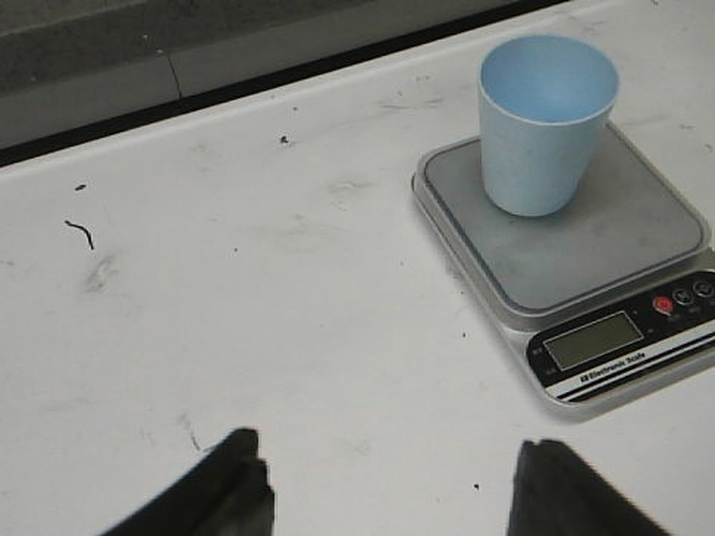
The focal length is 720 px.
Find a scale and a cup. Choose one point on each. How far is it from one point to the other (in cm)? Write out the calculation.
Scale: at (612, 300), depth: about 42.4 cm
Cup: at (546, 84), depth: about 42.1 cm
Gap across the image: about 13.2 cm
Depth gap = 42.4 - 42.1 = 0.3 cm
Distance = sqrt(gap across the image^2 + depth gap^2) = sqrt(13.2^2 + 0.3^2) = 13.2 cm
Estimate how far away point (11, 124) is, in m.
0.51
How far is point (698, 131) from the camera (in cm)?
54.2
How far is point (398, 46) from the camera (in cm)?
60.4
